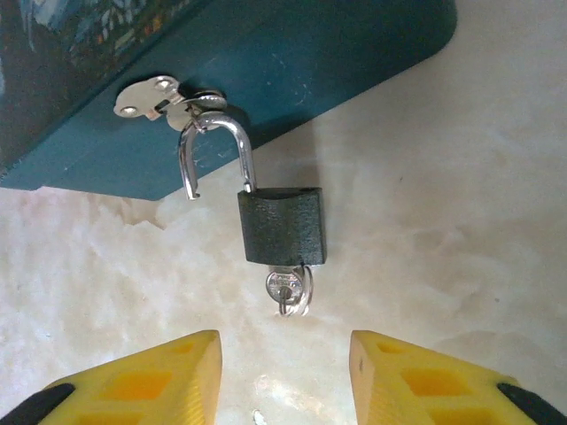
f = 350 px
What is the two-direction offset between the gripper axis and the padlock seen at (282, 226) (inches)? Reply in plain English.
Answer: Needs 0.0 inches to the left and 0.6 inches up to point at the padlock seen at (282, 226).
how far away is the padlock seen at (282, 226) from the camera in this shot
(in inches) Answer in a sentence.
Answer: It's about 5.0 inches away.
In the gripper's own coordinates, how far up or down is the blue tin seen at (354, 62) from its approach axis (inches)? Tell me briefly.
Answer: Approximately 2.7 inches up.
0.9 inches forward along the gripper axis — would that still leave it short of the key seen at (288, 290)?
Answer: yes
